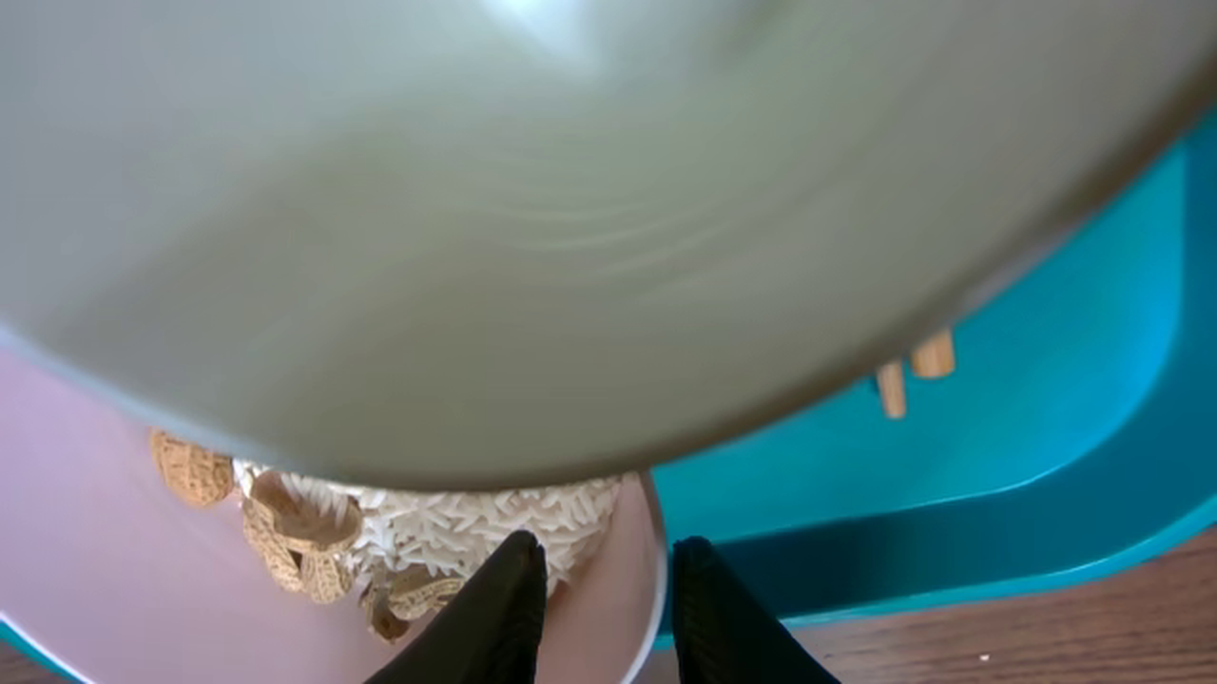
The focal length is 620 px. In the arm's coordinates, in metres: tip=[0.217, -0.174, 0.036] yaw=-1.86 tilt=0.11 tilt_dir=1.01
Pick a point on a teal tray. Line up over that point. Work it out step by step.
Teal tray: at (1037, 481)
Going straight down, the gripper lands at: (615, 493)
Offset right in the picture ~ 0.087 m
Offset up in the picture ~ -0.008 m
Picture right, in the arm's axes = (cos(yaw), sin(yaw)) = (cos(-1.86), sin(-1.86)) = (-0.285, -0.958)
Picture up, in the arm's axes = (-sin(yaw), cos(yaw)) = (0.958, -0.285)
Move = offset right * picture right + offset up * picture up = 0.087 * (-0.285, -0.958) + (-0.008) * (0.958, -0.285) = (-0.032, -0.081) m
Target = tip + move = (0.217, -0.174) + (-0.032, -0.081) = (0.185, -0.255) m
Length of the move = sqrt((-0.032)**2 + (-0.081)**2) = 0.087 m
Lined up already (within 0.02 m)? 0.087 >= 0.02, so no
